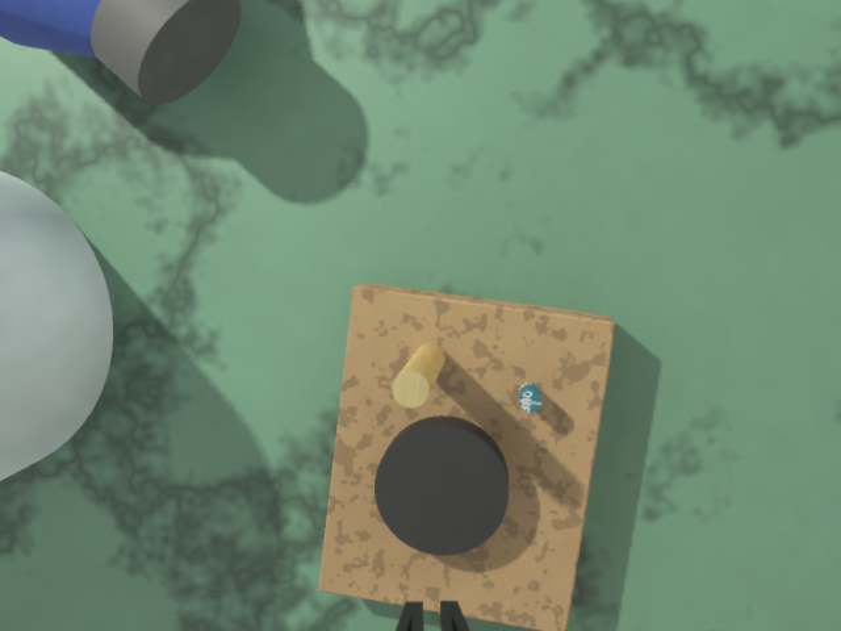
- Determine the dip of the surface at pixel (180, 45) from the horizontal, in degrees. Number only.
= 90
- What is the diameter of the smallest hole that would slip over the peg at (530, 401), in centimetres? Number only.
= 0.5
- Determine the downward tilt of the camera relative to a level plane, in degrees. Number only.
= 81
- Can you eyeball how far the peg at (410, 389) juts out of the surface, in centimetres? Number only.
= 3.6
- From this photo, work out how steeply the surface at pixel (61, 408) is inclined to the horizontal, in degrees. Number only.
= 88
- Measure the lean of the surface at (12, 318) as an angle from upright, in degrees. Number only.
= 1
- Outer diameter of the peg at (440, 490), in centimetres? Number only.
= 3.0
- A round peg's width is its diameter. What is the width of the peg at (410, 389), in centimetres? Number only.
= 0.7
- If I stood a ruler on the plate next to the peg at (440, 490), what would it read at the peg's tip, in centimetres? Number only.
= 0.8
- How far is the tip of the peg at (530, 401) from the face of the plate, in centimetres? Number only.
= 0.9
